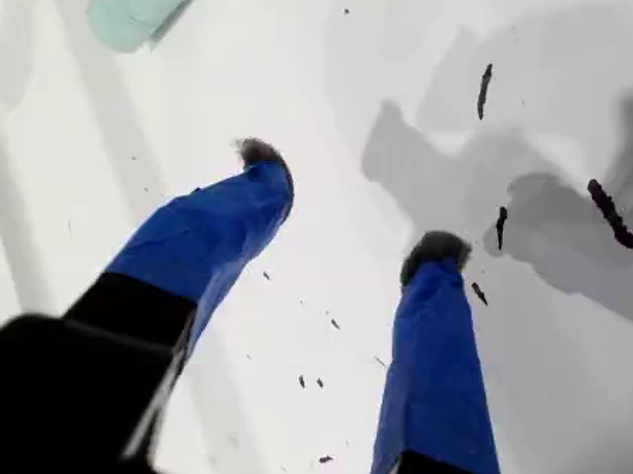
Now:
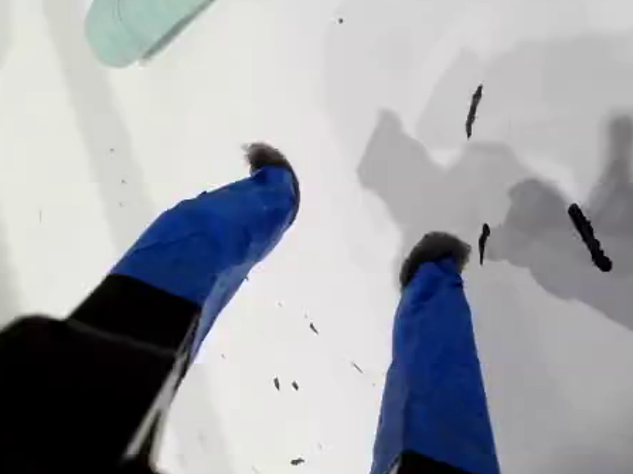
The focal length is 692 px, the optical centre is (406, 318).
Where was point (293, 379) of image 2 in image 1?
[318, 377]
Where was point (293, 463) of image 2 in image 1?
[322, 461]
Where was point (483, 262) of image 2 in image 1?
[502, 247]
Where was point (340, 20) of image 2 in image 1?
[337, 8]
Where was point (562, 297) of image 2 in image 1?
[583, 286]
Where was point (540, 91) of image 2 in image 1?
[547, 70]
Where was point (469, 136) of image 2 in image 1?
[481, 118]
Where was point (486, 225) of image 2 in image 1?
[503, 208]
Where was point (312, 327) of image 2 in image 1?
[334, 323]
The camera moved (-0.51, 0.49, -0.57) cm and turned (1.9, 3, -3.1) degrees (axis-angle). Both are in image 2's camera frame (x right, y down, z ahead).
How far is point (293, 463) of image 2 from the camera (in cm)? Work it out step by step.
In image 1: (322, 461)
Lens distortion: small
With the camera's turn undone = (322, 461) rotated by (-1.9, -3, 3.1) degrees = (276, 481)
Parallax in y = 481 − 463 = 18 px
Pixels from centre = 481 − 318 = 163 px
Depth = (focal length × move down − pixels from centre × move ahead) ÷ parallax = (692 × 0.49 − 163 × (-0.57)) ÷ 18 = (339.08 − (-92.91)) ÷ 18 = 431.99 ÷ 18 = 24.0 cm
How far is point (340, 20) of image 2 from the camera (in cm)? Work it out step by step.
In image 1: (337, 8)
Lens distortion: small
With the camera's turn undone = (337, 8) rotated by (-1.9, -3, 3.1) degrees = (318, 29)
Parallax in x = 318 − 340 = -22 px
Pixels from centre = 318 − 406 = -88 px
Depth = (focal length × move right − pixels from centre × move ahead) ÷ parallax = (692 × (-0.51) − (-88) × (-0.57)) ÷ (-22) = (-352.92 − 50.16) ÷ (-22) = -403.08 ÷ (-22) = 18.3 cm
